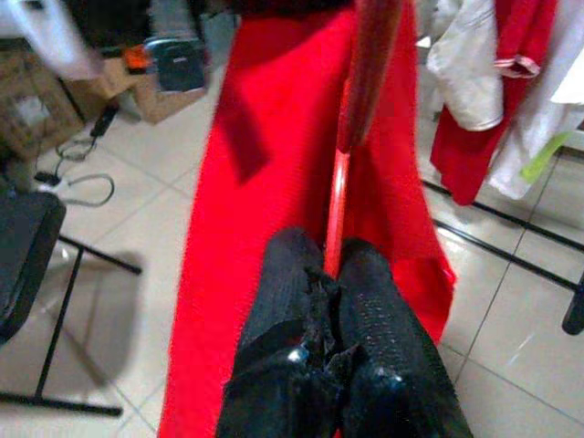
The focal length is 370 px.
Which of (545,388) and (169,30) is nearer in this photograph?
(169,30)

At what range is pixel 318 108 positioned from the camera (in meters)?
0.106

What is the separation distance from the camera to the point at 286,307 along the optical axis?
0.062 meters

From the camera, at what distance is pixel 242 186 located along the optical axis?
0.381 ft

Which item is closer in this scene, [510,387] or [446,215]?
[510,387]

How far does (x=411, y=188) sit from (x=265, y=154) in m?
0.048

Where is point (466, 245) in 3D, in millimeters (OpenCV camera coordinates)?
(479, 77, 995)

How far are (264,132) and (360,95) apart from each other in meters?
0.054

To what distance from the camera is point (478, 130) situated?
2.472 ft

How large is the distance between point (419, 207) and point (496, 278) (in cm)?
94.6

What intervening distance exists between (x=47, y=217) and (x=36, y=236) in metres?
0.066

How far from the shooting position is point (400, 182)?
116 mm

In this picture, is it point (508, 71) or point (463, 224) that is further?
point (463, 224)

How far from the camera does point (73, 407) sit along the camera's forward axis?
2.624 ft

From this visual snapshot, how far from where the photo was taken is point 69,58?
0.105m

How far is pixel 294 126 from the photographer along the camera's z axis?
110mm

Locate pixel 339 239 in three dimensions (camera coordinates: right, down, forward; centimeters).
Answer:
(1.1, 0.5, 8.4)
